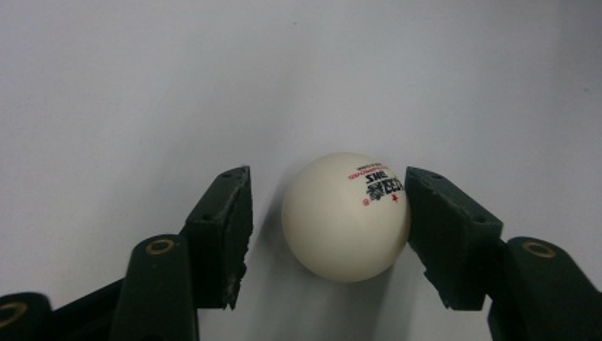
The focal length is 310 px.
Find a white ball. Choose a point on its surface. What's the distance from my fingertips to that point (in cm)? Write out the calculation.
Where the fingertips would meet: at (327, 191), depth ≈ 11.4 cm
White ball: at (345, 206), depth ≈ 8.1 cm
Forward = object depth − fingertip depth = 8.1 − 11.4 = -3.3 cm
Right of the fingertips ≈ 0.2 cm
Down from the fingertips ≈ 0.2 cm
Total distance = √(forward² + right² + down²) = √((-3.3)² + 0.2² + 0.2²) = 3.3 cm
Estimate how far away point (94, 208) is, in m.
0.13
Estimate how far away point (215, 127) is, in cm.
13.7
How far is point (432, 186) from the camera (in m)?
0.08
